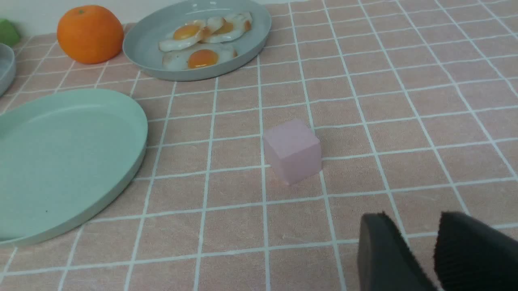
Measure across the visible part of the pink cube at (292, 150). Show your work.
Physical size ≈ 4.7 cm
Edges: (282, 124), (304, 178)
Apparent size = sqrt((304 - 282)^2 + (178 - 124)^2) = 58 px
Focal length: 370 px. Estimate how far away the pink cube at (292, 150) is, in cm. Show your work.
Depth = focal length * physical size / apparent size = 370 * 4.7 / 58 = 30.0 cm
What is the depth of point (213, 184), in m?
0.305
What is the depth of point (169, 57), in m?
0.446
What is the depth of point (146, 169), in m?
0.327
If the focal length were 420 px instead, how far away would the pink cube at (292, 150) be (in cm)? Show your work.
Depth = focal length * physical size / apparent size = 420 * 4.7 / 58 = 34.0 cm
